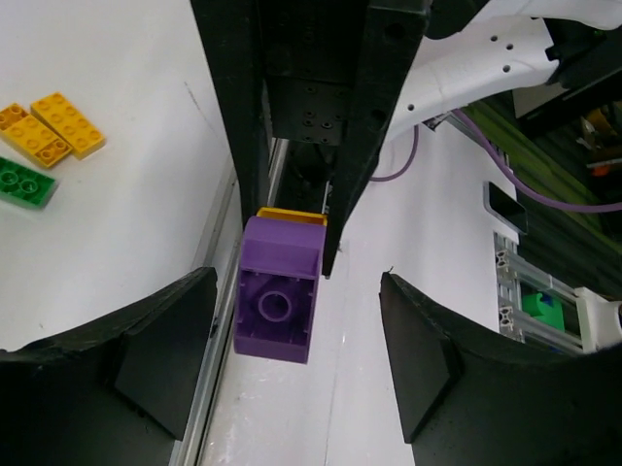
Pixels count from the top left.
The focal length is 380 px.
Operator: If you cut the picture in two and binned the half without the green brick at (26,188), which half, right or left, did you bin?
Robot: Right.
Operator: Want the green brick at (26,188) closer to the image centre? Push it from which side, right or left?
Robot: Left.
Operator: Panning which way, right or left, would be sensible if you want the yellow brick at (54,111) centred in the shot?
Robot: Left.
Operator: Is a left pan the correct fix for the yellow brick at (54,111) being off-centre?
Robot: Yes.
